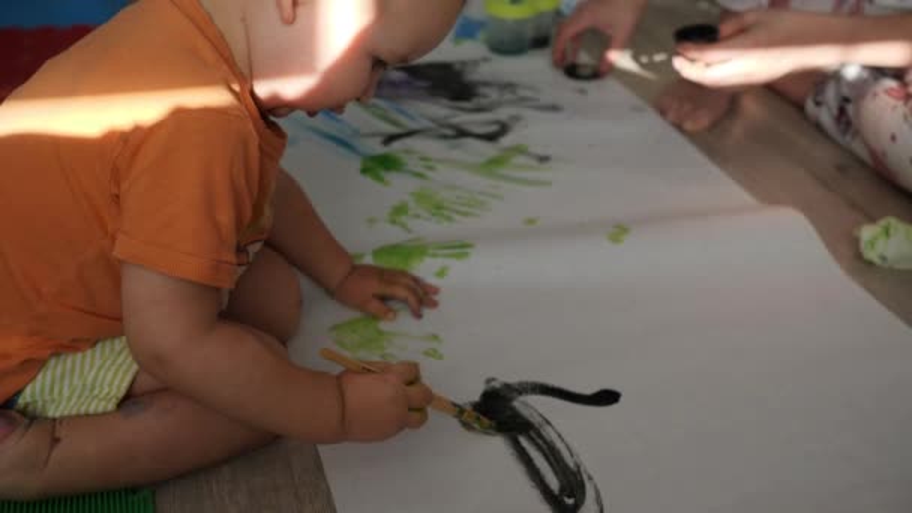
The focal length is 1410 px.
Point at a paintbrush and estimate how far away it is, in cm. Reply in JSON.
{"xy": [435, 404], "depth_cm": 101.0}
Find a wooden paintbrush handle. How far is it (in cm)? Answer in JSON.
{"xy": [366, 368], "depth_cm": 99.5}
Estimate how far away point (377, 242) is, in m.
1.21
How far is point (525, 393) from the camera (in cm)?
106.3
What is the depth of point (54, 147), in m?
0.94
